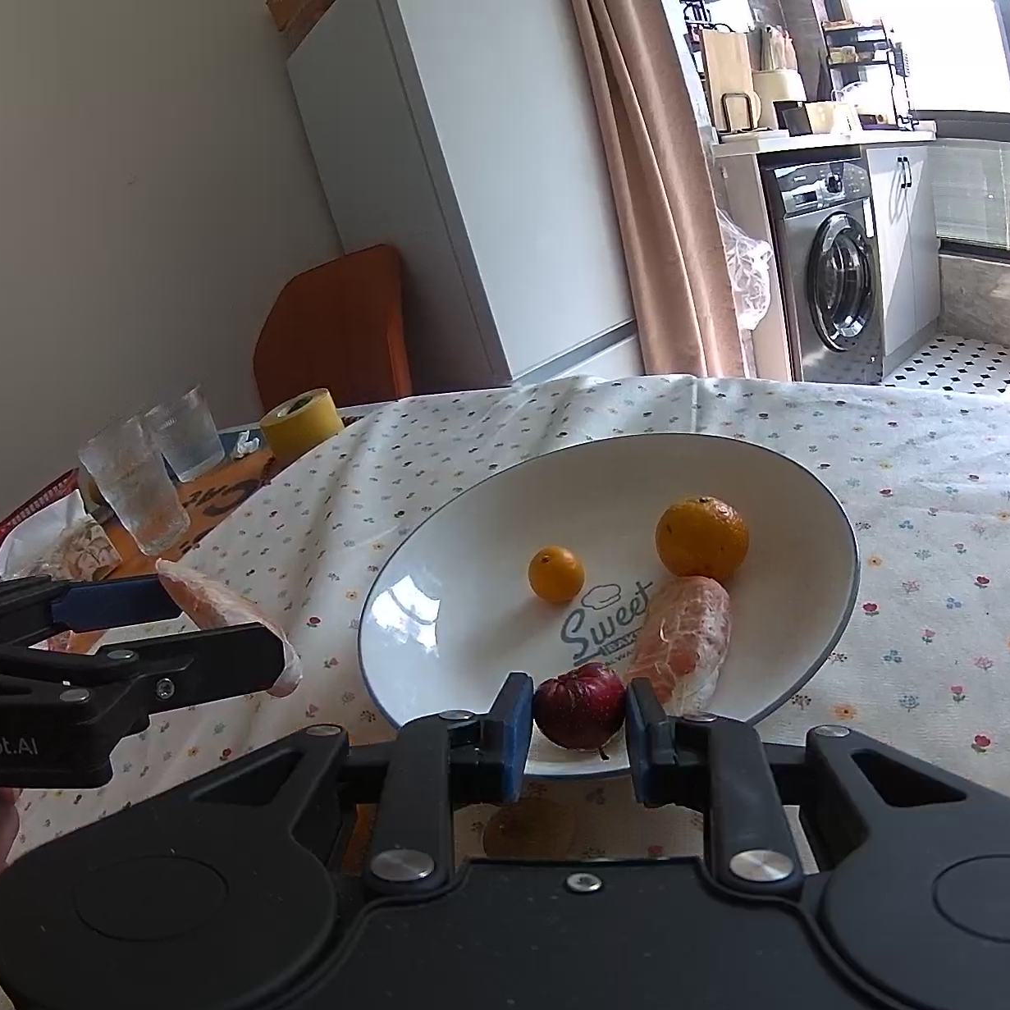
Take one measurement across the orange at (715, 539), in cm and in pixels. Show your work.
Real size ≈ 4.0 cm
Endpoints: (656, 530), (748, 544)
Apparent size = √((748 - 656)² + (544 - 530)²) = 93 px
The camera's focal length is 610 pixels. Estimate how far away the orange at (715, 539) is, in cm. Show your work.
Depth = focal length × real size / apparent size = 610 × 4.0 / 93 = 26.2 cm
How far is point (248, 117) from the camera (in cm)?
97.3
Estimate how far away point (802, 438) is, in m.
0.365
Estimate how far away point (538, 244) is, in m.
1.000
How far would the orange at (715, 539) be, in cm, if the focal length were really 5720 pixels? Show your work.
Depth = focal length × real size / apparent size = 5720 × 4.0 / 93 = 246.0 cm
